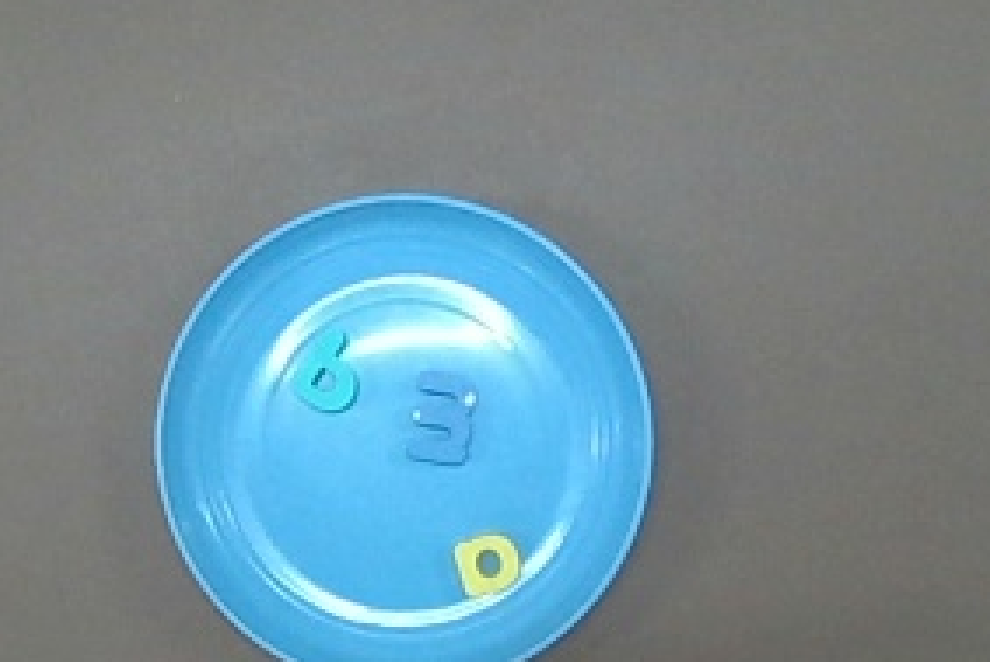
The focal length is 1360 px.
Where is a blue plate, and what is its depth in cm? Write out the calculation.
Position in the image: (407, 404)
Endpoints: (159, 443), (652, 443)
Size in the image = 652 - 159 = 493 px
Real size ≈ 19.6 cm
Depth = focal length · real size / size in the image = 1360 · 19.6 / 493 = 54.1 cm
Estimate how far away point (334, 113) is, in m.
0.558
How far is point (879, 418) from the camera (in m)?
0.556
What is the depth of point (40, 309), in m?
0.566
